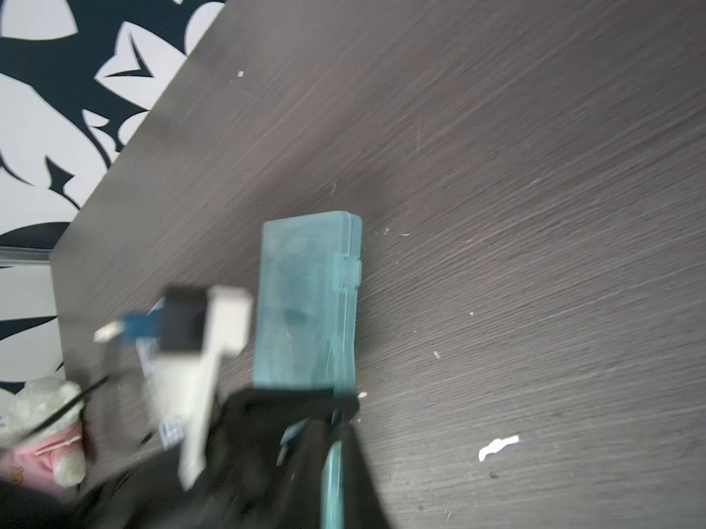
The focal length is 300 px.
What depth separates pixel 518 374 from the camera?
0.219 meters

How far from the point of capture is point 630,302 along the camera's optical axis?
0.190 meters

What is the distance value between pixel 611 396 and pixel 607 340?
1.28 inches

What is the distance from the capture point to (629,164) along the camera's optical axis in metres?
0.192

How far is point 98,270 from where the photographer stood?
1.950ft

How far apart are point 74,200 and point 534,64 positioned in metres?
0.841

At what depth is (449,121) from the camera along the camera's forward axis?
0.247m

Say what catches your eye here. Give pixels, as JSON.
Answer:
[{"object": "case", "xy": [298, 298]}]

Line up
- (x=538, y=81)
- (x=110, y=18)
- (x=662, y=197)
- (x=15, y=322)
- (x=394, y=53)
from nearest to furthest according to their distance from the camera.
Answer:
(x=662, y=197)
(x=538, y=81)
(x=394, y=53)
(x=110, y=18)
(x=15, y=322)

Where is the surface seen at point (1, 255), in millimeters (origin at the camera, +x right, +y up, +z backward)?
(-827, 20, -658)

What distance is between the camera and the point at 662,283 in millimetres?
183

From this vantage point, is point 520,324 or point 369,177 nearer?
point 520,324

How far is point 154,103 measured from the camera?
51.0 centimetres

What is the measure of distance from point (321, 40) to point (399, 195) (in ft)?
0.616

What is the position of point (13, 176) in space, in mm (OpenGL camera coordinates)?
(-639, 154, -527)

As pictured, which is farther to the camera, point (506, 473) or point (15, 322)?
point (15, 322)

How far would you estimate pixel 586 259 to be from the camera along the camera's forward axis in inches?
7.93

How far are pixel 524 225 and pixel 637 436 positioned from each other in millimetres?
137
